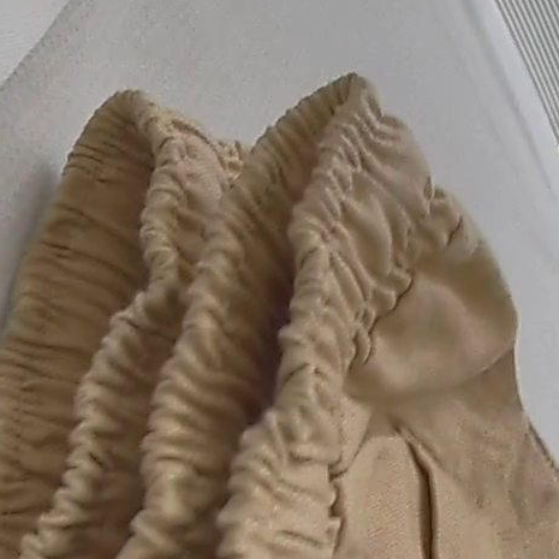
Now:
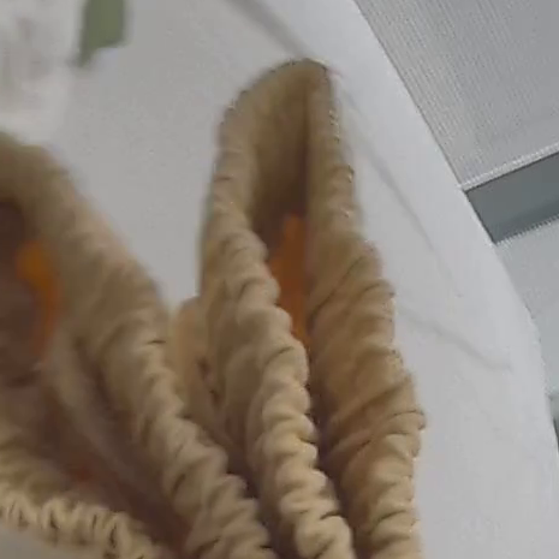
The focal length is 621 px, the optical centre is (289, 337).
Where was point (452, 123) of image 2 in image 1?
[543, 81]
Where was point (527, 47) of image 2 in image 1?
out of view
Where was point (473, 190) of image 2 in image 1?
out of view
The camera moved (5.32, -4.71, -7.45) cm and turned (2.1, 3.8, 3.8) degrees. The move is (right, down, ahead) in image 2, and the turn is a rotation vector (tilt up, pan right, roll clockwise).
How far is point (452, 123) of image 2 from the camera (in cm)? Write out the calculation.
In image 1: (543, 81)
Lens distortion: too large to triangulate
Depth by eye ~ 132.7 cm
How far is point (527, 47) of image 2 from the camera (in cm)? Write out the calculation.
In image 1: out of view, so can't triangulate
Depth by eye ~ 118.5 cm
